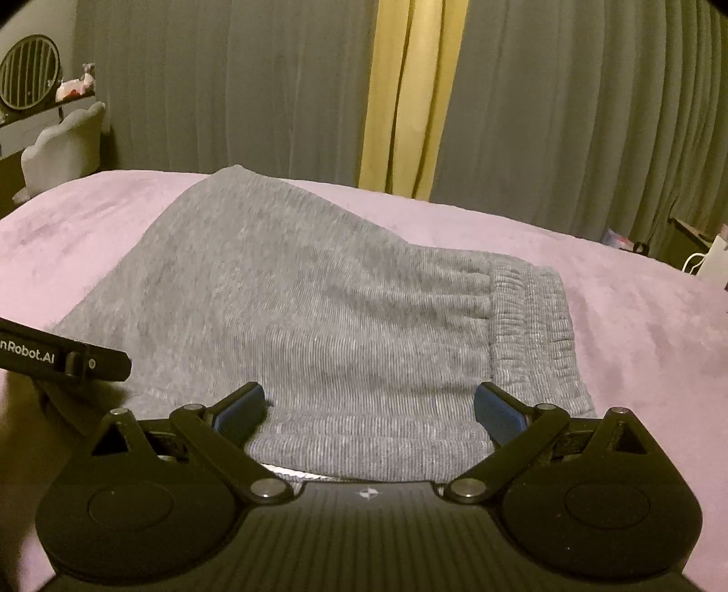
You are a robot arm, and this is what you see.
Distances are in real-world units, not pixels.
- Can you estimate how far the spot at (x=240, y=94) is from the spot at (x=151, y=86)?
- Approximately 44.9 centimetres
- Give the range difference of the spot at (x=614, y=180) relative to the spot at (x=563, y=73).
- Approximately 13.4 centimetres
- What's the depth of the spot at (x=151, y=86) in this frame?
- Approximately 90.5 centimetres
- Which one is less deep in the scene, the spot at (x=371, y=202) or the spot at (x=311, y=170)?
- The spot at (x=371, y=202)
- How much distance separates the camera from the spot at (x=202, y=450)?
- Approximately 6.8 centimetres
- The spot at (x=240, y=94) — depth?
- Approximately 89.9 centimetres
- Can you estimate how far the spot at (x=563, y=73) is from the spot at (x=311, y=170)?
- Approximately 90.5 centimetres
